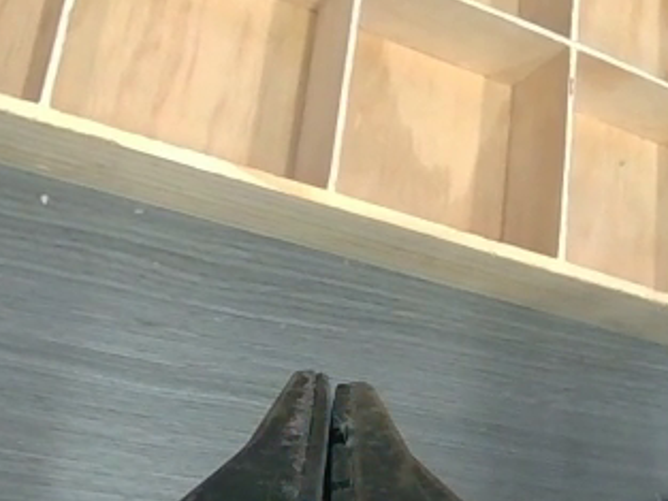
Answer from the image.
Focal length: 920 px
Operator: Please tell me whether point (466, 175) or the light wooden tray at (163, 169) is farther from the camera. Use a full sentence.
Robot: Comparing point (466, 175) with the light wooden tray at (163, 169), the object at greater depth is point (466, 175).
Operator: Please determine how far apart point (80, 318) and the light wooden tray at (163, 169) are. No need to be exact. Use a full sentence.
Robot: Point (80, 318) and the light wooden tray at (163, 169) are 7 cm apart.
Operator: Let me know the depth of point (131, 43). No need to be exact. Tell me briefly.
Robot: The z-distance from the camera to point (131, 43) is 39 cm.
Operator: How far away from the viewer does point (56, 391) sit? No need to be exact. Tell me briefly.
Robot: The depth of point (56, 391) is 34 cm.
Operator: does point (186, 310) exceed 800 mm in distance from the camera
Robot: Nope
